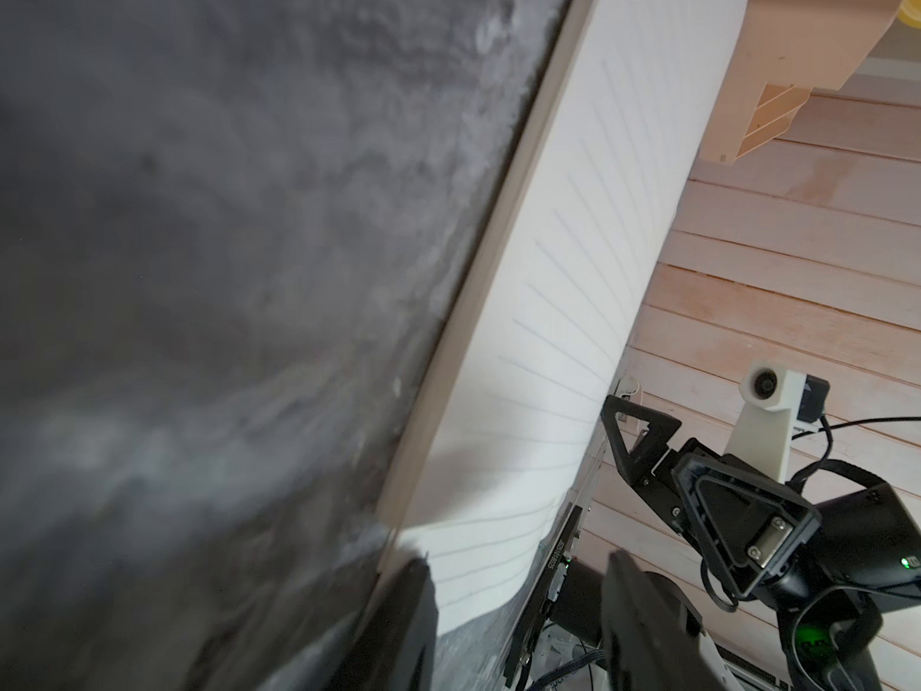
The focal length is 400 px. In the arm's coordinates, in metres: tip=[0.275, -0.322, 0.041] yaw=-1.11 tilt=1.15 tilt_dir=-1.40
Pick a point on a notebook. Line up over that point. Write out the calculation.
Notebook: pixel (662, 71)
Where the gripper would land: (458, 536)
Gap right in the image ≈ 0.114 m
Gap up in the image ≈ 0.079 m
Image right, in the arm's axes = (cos(yaw), sin(yaw)) = (cos(-1.11), sin(-1.11)) = (0.445, -0.896)
Image up, in the arm's axes = (-sin(yaw), cos(yaw)) = (0.896, 0.445)
Move = gap right · image right + gap up · image up = 0.114 · (0.445, -0.896) + 0.079 · (0.896, 0.445) = (0.122, -0.067) m
Goal = tip + move = (0.275, -0.322) + (0.122, -0.067) = (0.397, -0.389) m
Distance to move = √(0.122² + (-0.067)²) = 0.139 m
Lined up before moving (within 0.02 m)? 0.139 ≥ 0.02, so no
